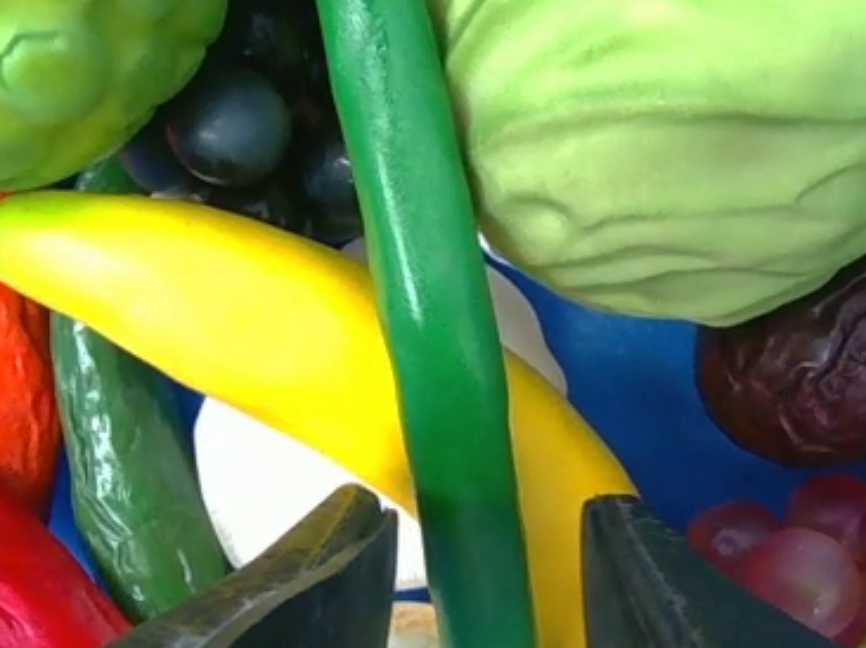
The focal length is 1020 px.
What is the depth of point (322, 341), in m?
0.147
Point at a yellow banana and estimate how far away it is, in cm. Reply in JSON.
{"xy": [240, 306], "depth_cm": 14.3}
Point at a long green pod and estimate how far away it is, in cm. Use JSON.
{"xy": [393, 105], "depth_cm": 12.6}
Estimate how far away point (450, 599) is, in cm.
15.5
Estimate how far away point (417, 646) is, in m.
0.185
